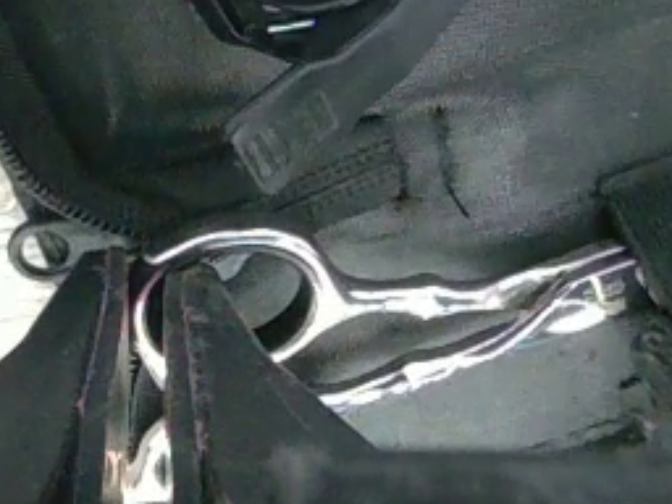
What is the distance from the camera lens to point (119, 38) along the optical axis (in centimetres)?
13.1

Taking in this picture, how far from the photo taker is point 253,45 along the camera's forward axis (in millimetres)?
132

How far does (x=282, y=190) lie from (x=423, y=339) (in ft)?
0.133

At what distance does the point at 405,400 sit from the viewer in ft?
0.616

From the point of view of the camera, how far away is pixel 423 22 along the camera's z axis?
0.133 metres

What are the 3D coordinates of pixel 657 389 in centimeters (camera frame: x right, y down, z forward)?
(4.3, 1.8, 16.7)

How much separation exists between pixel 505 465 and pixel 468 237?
0.136 m

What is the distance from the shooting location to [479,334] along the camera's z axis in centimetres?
17.9

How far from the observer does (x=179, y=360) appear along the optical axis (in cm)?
10.8

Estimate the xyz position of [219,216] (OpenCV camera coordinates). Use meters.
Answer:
(-0.015, -0.005, 0.144)

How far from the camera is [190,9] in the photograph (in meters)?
0.132

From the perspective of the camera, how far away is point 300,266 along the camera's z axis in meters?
0.154

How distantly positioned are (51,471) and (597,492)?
5.2 centimetres

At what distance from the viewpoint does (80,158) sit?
0.137m

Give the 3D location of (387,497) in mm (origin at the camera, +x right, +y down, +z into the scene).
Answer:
(1, 7, 35)
